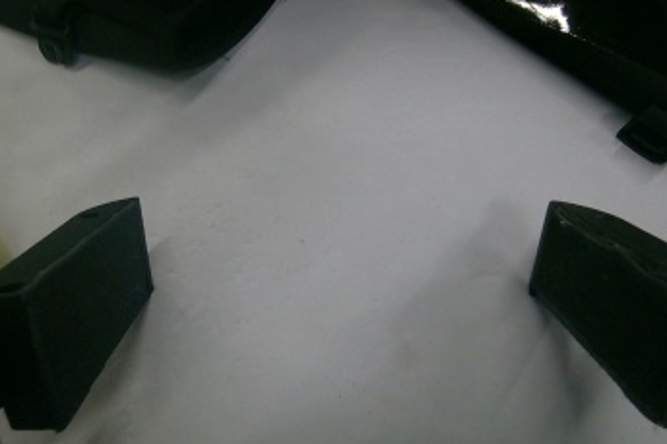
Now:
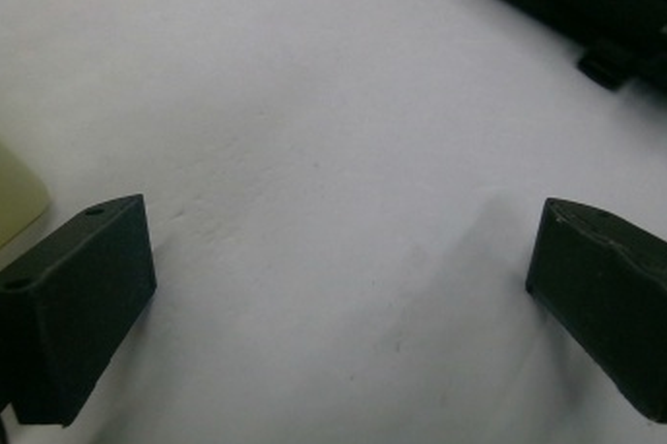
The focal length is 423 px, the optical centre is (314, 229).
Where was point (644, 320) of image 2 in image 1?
on the gripper
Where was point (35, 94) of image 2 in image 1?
[14, 140]
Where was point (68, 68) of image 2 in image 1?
[51, 113]
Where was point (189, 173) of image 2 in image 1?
[167, 240]
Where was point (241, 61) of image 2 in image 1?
[234, 114]
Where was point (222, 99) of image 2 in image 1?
[210, 157]
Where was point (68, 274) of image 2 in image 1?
on the gripper
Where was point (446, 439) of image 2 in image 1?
out of view
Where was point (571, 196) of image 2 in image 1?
hidden
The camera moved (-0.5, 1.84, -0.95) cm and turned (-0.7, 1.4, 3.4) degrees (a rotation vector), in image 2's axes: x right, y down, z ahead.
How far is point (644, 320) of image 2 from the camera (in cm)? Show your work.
In image 1: it moves with the camera, so can't triangulate
Depth by eye ≈ 5.1 cm
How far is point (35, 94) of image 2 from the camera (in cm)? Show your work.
In image 1: (14, 140)
Lens distortion: small
Corrected for the turn = (14, 140) rotated by (0.7, -1.4, -3.4) degrees = (-8, 152)
Parallax in y = 152 − 94 = 58 px
Pixels from centre = 152 − 229 = -77 px
Depth = (focal length × move down − pixels from centre × move ahead) / parallax = (423 × 1.84 − (-77) × (-0.95)) / 58 = (778.32 − 73.15) / 58 = 705.17 / 58 = 12.2 cm
